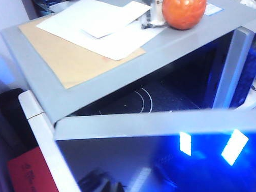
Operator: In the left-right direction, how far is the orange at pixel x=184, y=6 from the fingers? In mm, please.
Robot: 88 mm to the right.
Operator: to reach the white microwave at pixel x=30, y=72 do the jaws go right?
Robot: No.
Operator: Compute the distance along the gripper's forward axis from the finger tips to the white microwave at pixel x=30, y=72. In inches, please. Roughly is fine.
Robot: I'd say 10 in.
